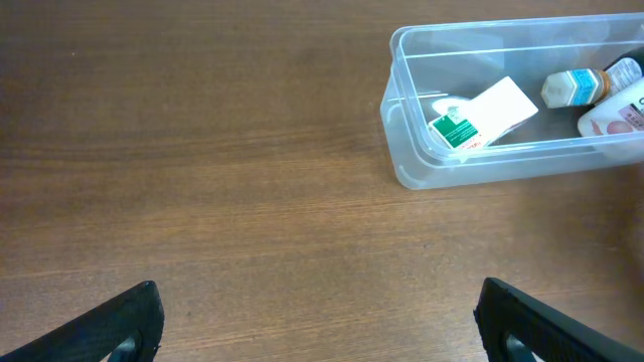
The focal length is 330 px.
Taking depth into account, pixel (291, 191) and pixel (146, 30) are 27.4 centimeters apart.
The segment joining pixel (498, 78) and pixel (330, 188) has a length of 23.7 centimeters.
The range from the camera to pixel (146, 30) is 39.3 centimeters.
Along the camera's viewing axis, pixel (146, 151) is 33.2 centimeters out.
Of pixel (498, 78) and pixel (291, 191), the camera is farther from pixel (498, 78).
